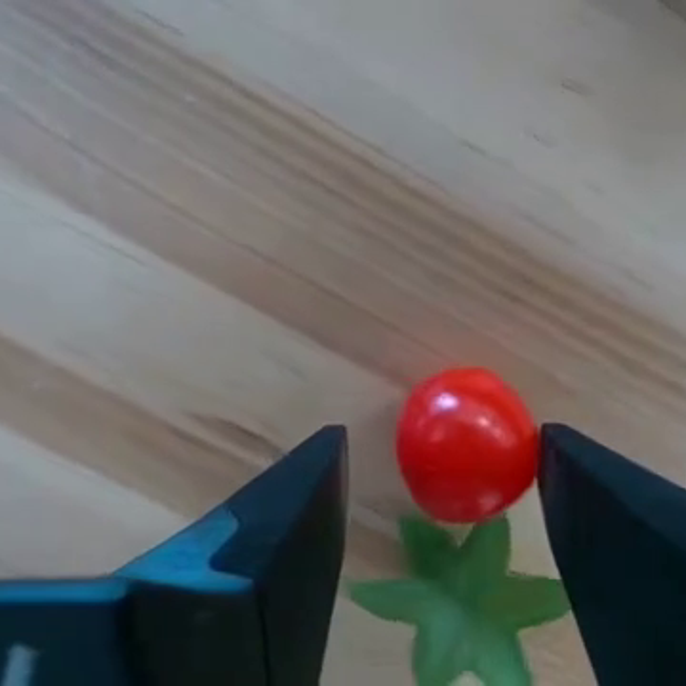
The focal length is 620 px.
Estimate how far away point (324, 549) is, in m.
0.085
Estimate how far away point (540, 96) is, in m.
0.104
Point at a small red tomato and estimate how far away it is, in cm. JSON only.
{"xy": [467, 431], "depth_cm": 10.2}
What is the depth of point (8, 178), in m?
0.105
